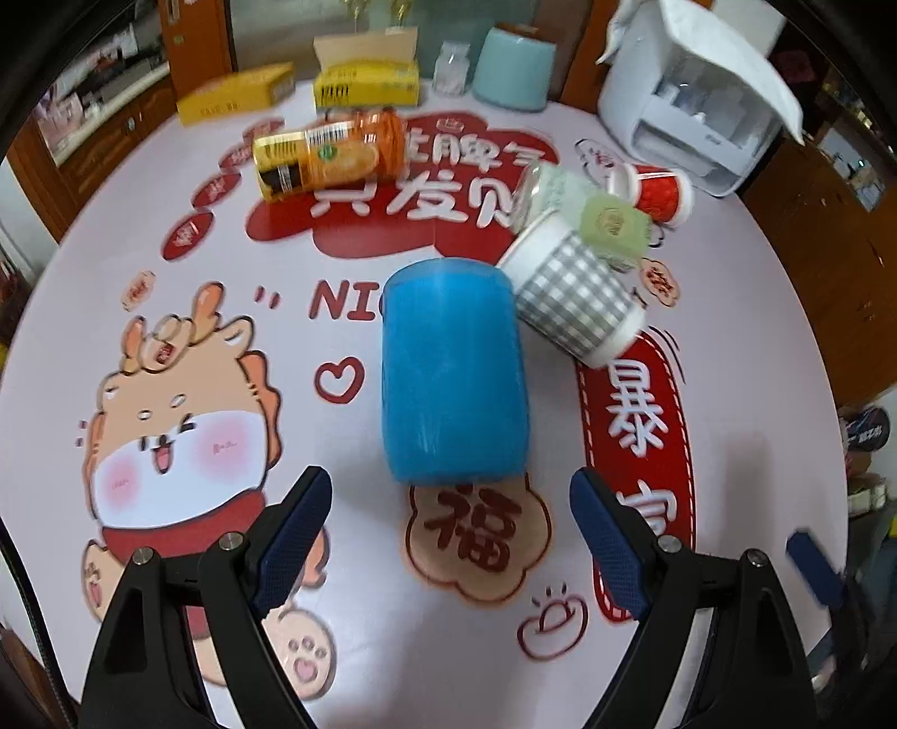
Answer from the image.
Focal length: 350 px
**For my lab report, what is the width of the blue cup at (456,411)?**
The blue cup at (456,411) has a width of 6.5 cm.

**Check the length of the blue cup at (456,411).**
Based on the photo, the length of the blue cup at (456,411) is estimated at 10.4 cm.

